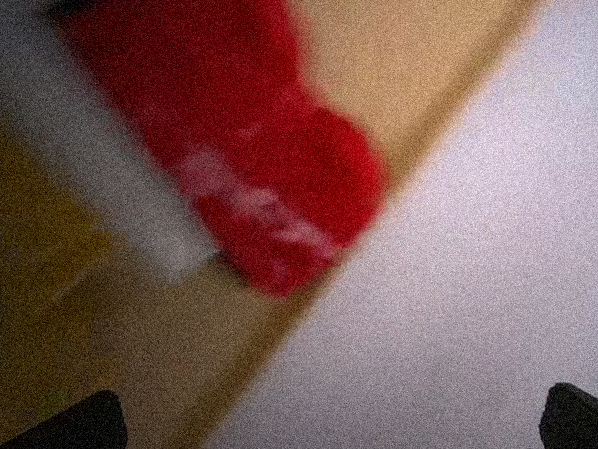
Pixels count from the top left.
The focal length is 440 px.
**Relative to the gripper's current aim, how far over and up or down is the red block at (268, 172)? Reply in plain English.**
The offset is 1.9 cm left and 3.7 cm up.

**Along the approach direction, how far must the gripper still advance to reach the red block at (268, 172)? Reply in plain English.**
The red block at (268, 172): 5.7 cm.

